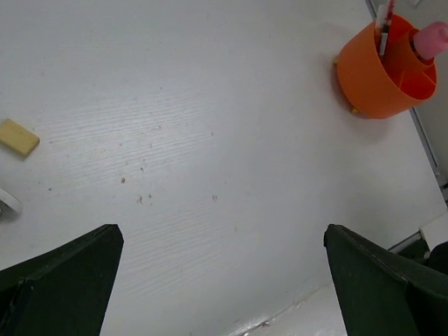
(1) Work out how far left or right the tiny tan eraser cube is from the claw. Answer in inches. Reply in plain English.
Solution: 8.0 inches left or so.
(2) How far ahead of your fingertips is the tiny tan eraser cube, counting only the way the gripper faces in inches? Reply in plain English.
Solution: 6.2 inches more.
